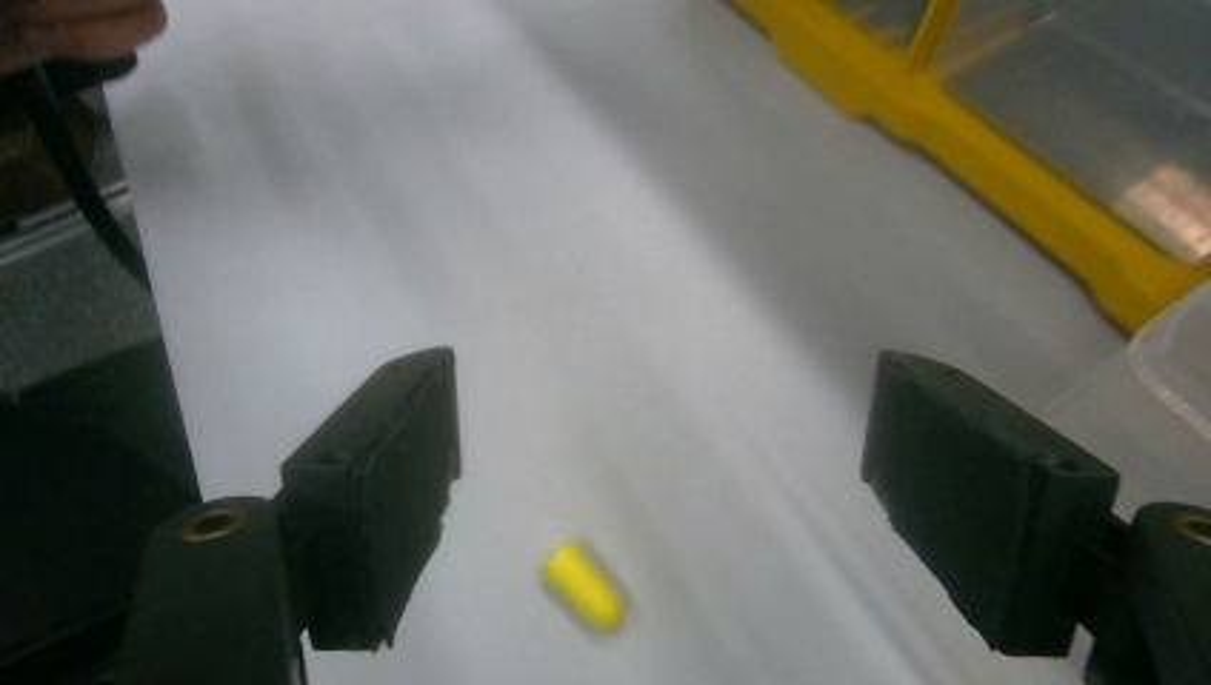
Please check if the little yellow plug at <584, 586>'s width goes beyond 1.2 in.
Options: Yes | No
No
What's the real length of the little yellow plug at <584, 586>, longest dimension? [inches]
1.0 in.
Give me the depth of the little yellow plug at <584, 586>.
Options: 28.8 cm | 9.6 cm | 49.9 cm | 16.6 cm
16.6 cm
